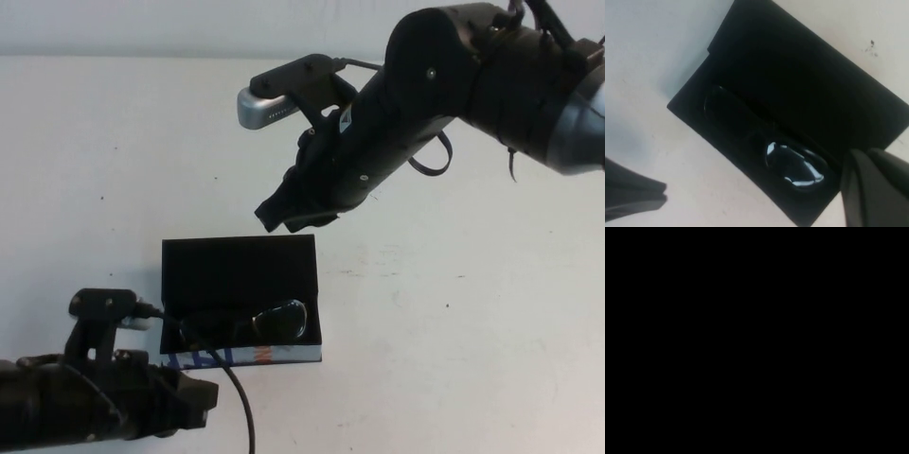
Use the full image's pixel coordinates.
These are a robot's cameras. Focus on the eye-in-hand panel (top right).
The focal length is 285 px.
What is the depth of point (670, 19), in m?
0.310
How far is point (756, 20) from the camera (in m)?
0.238
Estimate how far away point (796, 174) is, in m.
0.240
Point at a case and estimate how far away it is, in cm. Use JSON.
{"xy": [804, 80], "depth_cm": 23.2}
